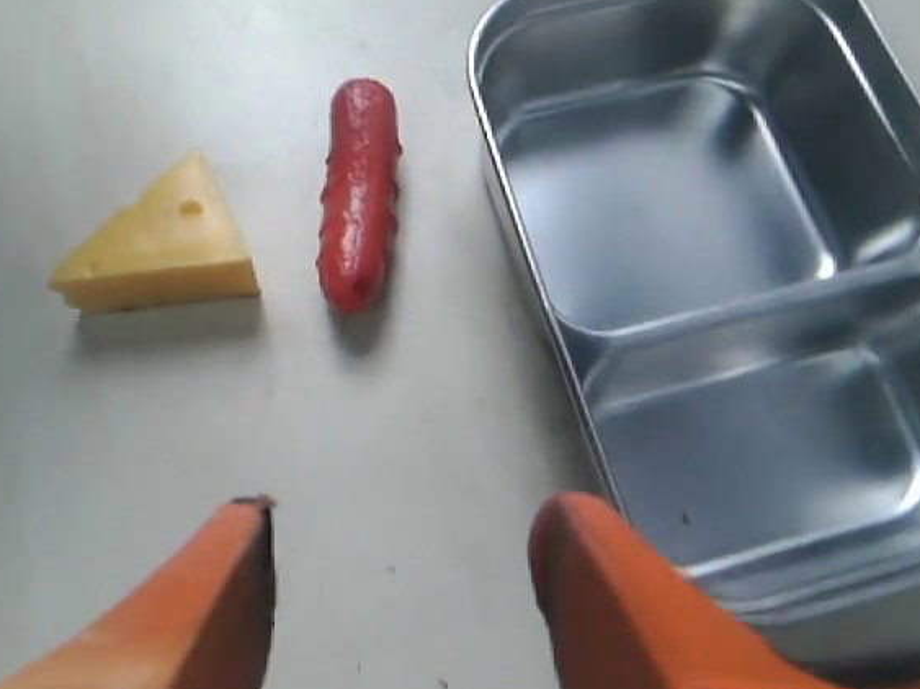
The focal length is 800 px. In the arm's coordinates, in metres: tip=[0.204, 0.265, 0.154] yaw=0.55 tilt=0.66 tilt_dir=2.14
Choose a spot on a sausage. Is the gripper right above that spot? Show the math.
Sausage: pixel (358, 193)
Going straight down, the gripper lands at: (412, 578)
Error right in the picture ≈ -0.023 m
Error up in the picture ≈ 0.137 m
Picture right, in the arm's axes = (cos(yaw), sin(yaw)) = (cos(0.55), sin(0.55)) = (0.853, 0.523)
Picture up, in the arm's axes = (-sin(yaw), cos(yaw)) = (-0.523, 0.853)
Move = error right × picture right + error up × picture up = -0.023 × (0.853, 0.523) + 0.137 × (-0.523, 0.853) = (-0.091, 0.105) m
Goal = tip + move = (0.204, 0.265) + (-0.091, 0.105) = (0.113, 0.370) m
Length of the move = √((-0.091)² + 0.105²) = 0.139 m
Lined up (within 0.02 m)? 0.139 ≥ 0.02, so no
